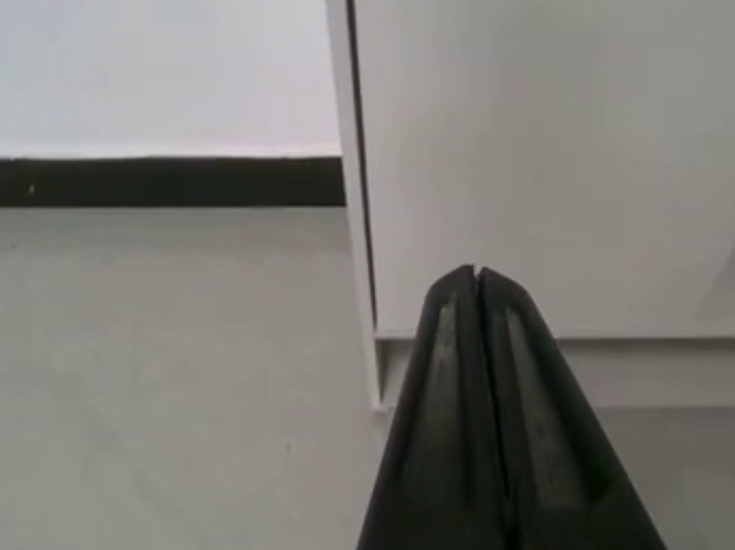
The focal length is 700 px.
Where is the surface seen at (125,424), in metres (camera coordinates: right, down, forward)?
(-0.215, 0.133, 0.626)

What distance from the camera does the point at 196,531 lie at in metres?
0.567

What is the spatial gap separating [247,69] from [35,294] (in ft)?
1.006

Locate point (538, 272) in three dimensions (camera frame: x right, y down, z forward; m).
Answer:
(0.112, -0.001, 0.452)

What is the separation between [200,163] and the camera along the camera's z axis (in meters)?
0.716

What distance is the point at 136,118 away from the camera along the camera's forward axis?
682mm

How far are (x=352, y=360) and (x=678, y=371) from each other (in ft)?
0.990

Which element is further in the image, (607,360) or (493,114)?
(607,360)

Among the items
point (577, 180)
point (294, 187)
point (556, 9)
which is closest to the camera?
point (556, 9)

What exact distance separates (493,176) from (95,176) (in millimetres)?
487

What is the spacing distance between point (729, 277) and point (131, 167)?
1.846 feet

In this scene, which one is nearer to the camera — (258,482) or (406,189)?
(406,189)

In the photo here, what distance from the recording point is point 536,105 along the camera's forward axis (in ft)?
1.141

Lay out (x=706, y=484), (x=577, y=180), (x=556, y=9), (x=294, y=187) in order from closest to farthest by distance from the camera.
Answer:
(x=556, y=9) → (x=577, y=180) → (x=706, y=484) → (x=294, y=187)

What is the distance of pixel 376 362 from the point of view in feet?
1.805

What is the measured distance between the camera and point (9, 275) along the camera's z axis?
0.723 m

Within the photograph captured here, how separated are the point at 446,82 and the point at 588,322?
0.234 meters

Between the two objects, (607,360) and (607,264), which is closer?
(607,264)

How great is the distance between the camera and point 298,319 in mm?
681

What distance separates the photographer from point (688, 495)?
0.566 meters

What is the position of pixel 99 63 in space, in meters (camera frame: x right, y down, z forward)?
(-0.234, -0.185, 0.640)

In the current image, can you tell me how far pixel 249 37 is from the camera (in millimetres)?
613

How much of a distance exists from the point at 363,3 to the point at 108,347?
475 mm
